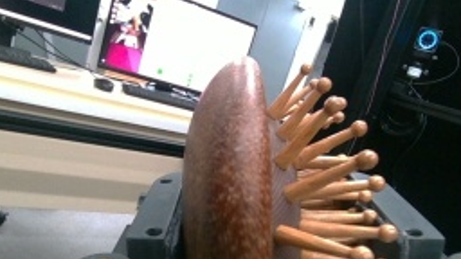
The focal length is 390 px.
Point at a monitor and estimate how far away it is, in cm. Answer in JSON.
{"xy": [171, 40], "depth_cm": 159.1}
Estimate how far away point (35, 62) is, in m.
1.334
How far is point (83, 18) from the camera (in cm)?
147.1
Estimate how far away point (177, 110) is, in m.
1.458
